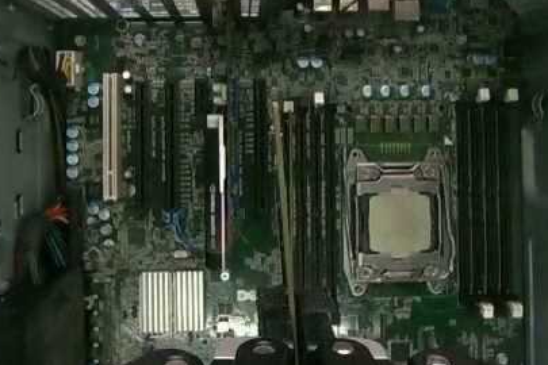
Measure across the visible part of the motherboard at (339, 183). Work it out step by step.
Physical span ~ 30.7 cm
Endpoints: (76, 196), (514, 176)
Span in the image = sqrt((514 - 76)**2 + (196 - 176)**2) = 438 px
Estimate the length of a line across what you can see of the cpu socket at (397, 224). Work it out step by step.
Physical span ~ 8.5 cm
Endpoints: (394, 162), (400, 283)
Span in the image = sqrt((400 - 394)**2 + (283 - 162)**2) = 121 px
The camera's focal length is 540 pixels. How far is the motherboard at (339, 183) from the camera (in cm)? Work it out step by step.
Depth = focal length * physical span / span in the image = 540 * 30.7 / 438 = 37.8 cm
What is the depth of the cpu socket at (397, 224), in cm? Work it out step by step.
Depth = focal length * physical span / span in the image = 540 * 8.5 / 121 = 37.9 cm
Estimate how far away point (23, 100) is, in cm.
32.0
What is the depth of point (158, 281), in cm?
36.3
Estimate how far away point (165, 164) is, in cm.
37.0
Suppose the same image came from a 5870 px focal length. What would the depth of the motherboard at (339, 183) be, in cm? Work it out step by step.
Depth = focal length * physical span / span in the image = 5870 * 30.7 / 438 = 411.4 cm
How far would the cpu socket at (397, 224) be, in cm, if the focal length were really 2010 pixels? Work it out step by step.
Depth = focal length * physical span / span in the image = 2010 * 8.5 / 121 = 141.2 cm
